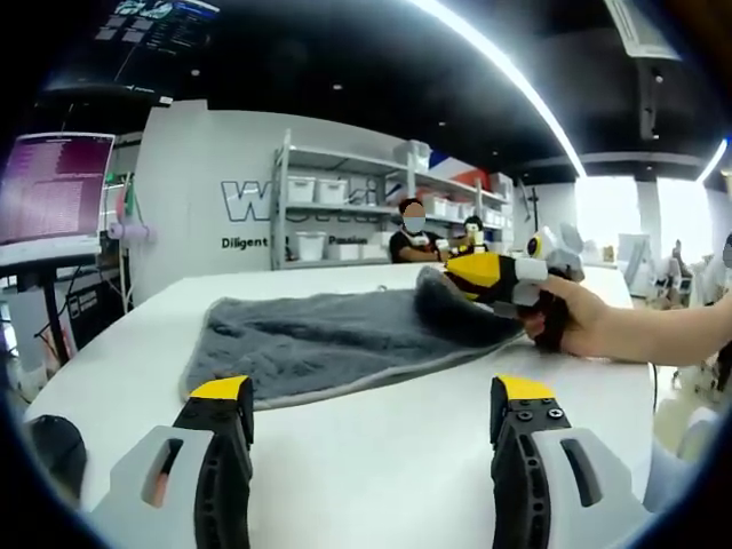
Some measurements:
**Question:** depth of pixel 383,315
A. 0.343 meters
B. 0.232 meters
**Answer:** A

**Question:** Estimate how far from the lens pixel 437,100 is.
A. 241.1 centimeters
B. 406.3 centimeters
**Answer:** A

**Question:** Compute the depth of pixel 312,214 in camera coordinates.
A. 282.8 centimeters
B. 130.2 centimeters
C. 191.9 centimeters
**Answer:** A

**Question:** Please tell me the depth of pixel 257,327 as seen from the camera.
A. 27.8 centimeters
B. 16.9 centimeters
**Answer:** A

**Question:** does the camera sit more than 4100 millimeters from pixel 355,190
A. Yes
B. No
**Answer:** B

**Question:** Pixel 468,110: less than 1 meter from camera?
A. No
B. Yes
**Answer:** A

